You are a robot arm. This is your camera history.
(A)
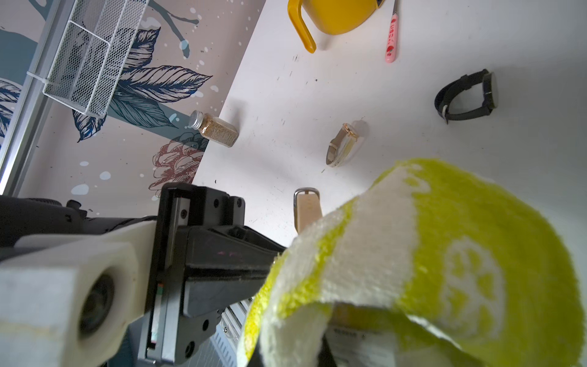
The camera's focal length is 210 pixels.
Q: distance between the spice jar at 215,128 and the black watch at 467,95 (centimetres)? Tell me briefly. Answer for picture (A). My estimate is 49.4 centimeters.
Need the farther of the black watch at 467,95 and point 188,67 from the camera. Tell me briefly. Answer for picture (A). The more distant is point 188,67.
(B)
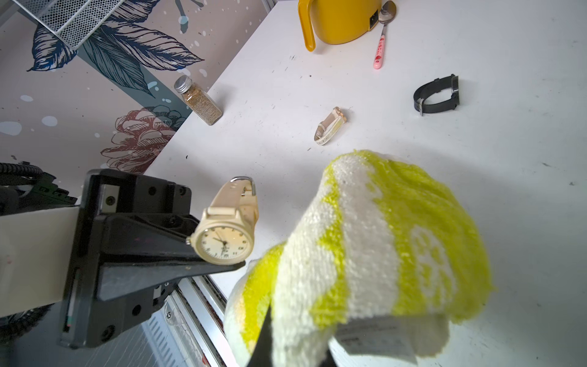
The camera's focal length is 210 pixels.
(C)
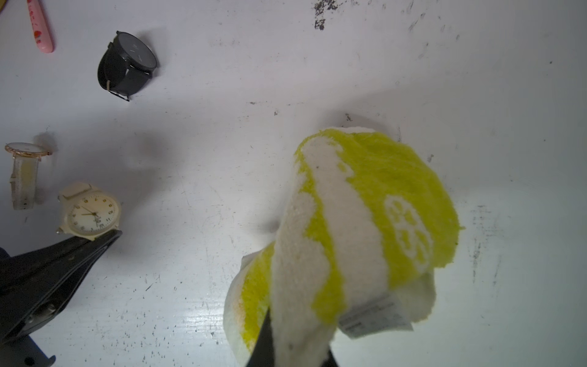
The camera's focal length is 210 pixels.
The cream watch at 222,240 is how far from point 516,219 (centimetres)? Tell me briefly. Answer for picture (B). ~33.2 centimeters
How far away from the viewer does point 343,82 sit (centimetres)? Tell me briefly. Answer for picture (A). Around 40.1 centimeters.
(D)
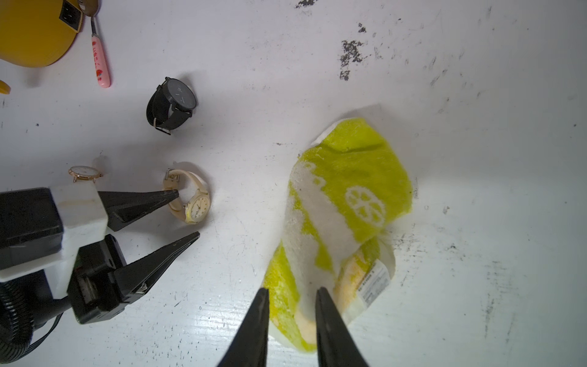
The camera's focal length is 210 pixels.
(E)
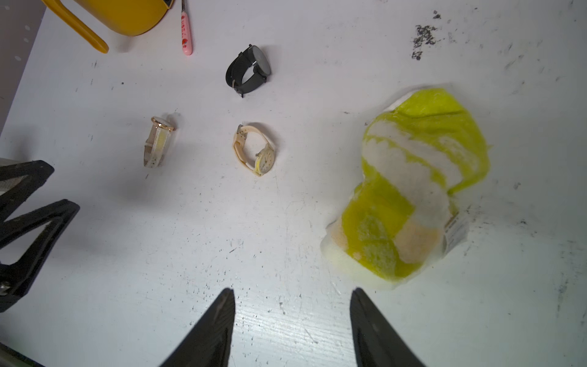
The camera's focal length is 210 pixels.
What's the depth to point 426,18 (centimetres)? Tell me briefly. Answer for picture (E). Depth: 26.5 centimeters.
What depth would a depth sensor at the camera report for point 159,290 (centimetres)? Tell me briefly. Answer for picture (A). It's 12.3 centimeters away.
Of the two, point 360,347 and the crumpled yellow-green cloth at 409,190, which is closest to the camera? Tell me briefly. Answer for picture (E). It's point 360,347.
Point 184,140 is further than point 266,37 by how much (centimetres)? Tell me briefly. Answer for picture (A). 9.3 centimeters more distance.
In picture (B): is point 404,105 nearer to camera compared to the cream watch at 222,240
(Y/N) N
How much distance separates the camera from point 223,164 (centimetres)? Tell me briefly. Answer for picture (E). 30.0 centimeters.
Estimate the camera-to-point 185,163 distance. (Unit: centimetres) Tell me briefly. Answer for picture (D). Close to 27.6 centimeters.
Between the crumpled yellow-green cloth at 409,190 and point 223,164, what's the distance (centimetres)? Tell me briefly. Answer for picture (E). Estimated: 24.3 centimeters.
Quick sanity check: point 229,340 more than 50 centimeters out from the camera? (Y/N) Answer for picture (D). N
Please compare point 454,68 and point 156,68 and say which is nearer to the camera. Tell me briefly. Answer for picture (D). That would be point 454,68.
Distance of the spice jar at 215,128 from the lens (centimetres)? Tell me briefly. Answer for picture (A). Approximately 52.2 centimeters.
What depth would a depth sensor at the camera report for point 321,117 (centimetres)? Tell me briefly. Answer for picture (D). Maybe 24.5 centimeters.
